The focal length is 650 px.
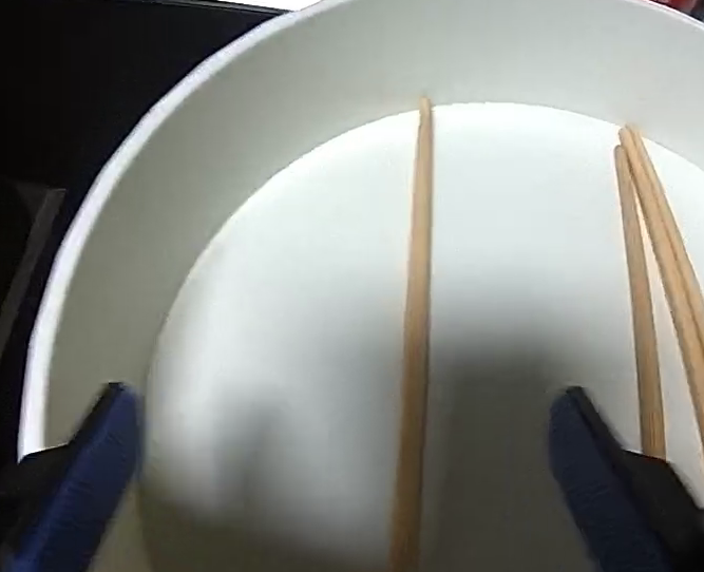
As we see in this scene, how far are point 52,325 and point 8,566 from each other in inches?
2.76

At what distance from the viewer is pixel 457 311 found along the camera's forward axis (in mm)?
204

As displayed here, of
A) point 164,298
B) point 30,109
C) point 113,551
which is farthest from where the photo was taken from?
point 30,109

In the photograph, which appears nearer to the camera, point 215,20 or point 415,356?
point 415,356

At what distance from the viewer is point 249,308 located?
197mm

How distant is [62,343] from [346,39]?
128mm

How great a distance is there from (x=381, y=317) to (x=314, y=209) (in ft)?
0.14

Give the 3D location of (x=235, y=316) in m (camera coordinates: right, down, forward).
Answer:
(-0.035, 0.009, 0.196)

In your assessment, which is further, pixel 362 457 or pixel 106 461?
pixel 362 457

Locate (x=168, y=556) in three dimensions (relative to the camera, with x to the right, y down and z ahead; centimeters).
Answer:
(-4.9, 7.4, 16.1)

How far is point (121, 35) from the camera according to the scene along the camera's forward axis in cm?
28.5

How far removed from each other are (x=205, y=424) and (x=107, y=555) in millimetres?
51

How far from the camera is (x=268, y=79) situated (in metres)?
0.19

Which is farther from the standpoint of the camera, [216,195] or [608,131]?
[608,131]

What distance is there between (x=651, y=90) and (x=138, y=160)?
19.3 cm

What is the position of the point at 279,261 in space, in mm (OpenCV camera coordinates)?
(-23, -8, 206)

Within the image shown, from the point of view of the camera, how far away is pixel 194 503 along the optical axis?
0.555 ft

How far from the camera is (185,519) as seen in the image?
16.7cm

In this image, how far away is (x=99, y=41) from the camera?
0.28 meters

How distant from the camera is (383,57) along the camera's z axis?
0.690ft

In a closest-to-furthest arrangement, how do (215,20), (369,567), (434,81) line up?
(369,567), (434,81), (215,20)

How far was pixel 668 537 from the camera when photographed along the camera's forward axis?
73mm

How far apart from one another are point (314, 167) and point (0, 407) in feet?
0.45
